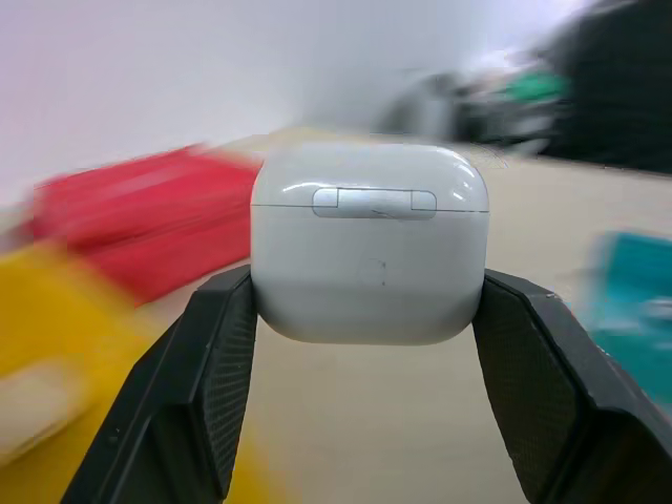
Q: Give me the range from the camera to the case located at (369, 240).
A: It's 8 centimetres away.
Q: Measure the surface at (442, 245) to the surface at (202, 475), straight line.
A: Around 6 centimetres.
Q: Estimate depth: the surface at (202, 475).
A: It's about 6 centimetres away.
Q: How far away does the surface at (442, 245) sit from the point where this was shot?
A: Its depth is about 8 centimetres.
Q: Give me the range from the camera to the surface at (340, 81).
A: The camera is 86 centimetres from the surface at (340, 81).
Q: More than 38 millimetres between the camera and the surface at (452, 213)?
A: yes
